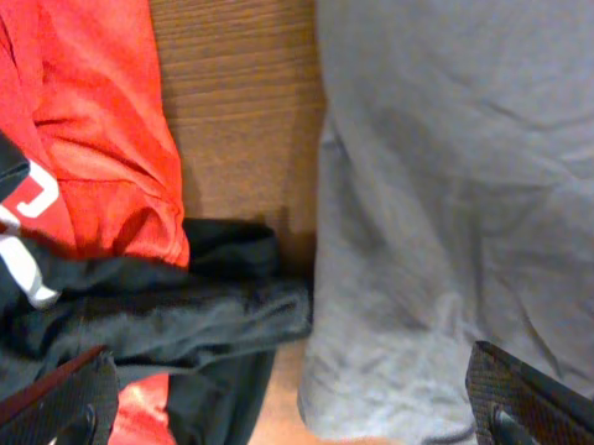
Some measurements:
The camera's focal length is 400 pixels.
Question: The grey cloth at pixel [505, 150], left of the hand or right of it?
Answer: Right

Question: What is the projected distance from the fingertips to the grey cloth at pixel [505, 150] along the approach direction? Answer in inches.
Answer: 6.5 in

